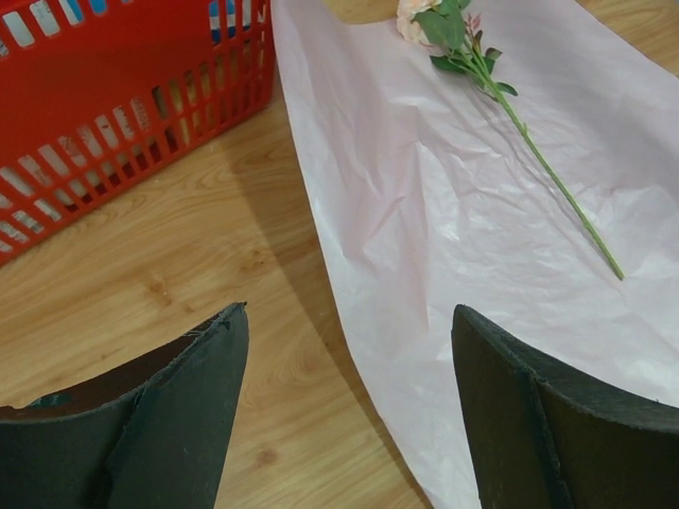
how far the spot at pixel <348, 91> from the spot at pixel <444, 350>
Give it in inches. The segment joining the spot at pixel <348, 91> and the spot at pixel <444, 350> has a length of 10.1 inches.
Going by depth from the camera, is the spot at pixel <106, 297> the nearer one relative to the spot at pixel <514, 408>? No
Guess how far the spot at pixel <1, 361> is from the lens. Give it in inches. From where the picture was taken, the spot at pixel <1, 361> is about 14.7 inches away.
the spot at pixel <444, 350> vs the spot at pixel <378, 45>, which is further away Seen from the camera, of the spot at pixel <444, 350> and the spot at pixel <378, 45> the further one is the spot at pixel <378, 45>.
